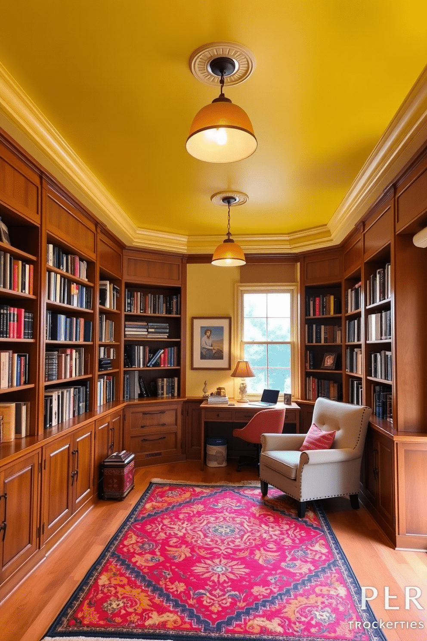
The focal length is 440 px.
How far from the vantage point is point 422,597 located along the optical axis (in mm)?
2717

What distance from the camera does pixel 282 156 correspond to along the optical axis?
3.63 meters

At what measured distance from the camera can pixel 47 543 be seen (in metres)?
3.29

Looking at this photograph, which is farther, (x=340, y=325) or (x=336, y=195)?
(x=340, y=325)

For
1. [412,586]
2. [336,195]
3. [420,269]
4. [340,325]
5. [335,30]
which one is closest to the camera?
[335,30]

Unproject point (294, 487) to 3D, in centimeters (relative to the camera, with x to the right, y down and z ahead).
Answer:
(74, 153, 405)

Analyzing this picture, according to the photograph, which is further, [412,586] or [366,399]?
[366,399]

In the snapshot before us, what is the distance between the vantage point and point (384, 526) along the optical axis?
12.0 ft

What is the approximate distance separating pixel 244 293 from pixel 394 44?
419cm

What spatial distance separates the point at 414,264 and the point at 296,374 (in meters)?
2.89

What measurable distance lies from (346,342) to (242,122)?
3.81 meters

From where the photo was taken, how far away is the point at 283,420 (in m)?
5.21

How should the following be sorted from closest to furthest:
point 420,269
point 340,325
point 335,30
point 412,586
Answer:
1. point 335,30
2. point 412,586
3. point 420,269
4. point 340,325

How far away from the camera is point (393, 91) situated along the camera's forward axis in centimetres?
269

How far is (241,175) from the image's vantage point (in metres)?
4.05

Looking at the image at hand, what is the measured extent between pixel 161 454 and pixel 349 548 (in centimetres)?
296

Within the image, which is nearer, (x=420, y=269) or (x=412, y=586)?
(x=412, y=586)

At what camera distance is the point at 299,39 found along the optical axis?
227 cm

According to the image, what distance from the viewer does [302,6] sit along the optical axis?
2.05 metres

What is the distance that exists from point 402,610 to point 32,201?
3641 mm

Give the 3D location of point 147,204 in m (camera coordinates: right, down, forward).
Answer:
(-0.72, -1.27, 4.81)

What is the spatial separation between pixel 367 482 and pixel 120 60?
4109 millimetres

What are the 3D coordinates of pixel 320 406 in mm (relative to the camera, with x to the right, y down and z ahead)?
(1168, 937, 4805)
